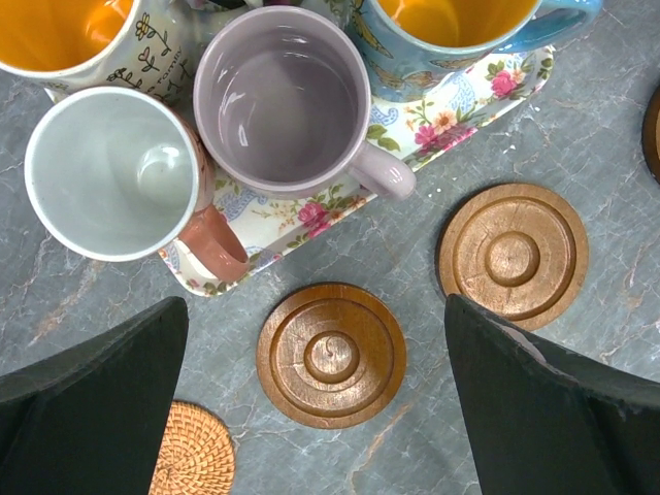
How far off is point column 204, row 31 from whoever took this picture? -> Looks like 249 millimetres.
Give me the depth of point column 18, row 84. -> Around 297 millimetres.
Which would the camera see as farther away: point column 105, row 127 or point column 448, row 329? -> Point column 105, row 127 is the more distant one.
distance camera point column 479, row 150 -> Roughly 321 millimetres.
Would you say point column 455, row 394 or point column 128, row 114 is farther from the camera? -> Point column 455, row 394 lies farther out.
how far point column 204, row 31 from point column 128, row 114 -> About 65 millimetres apart.
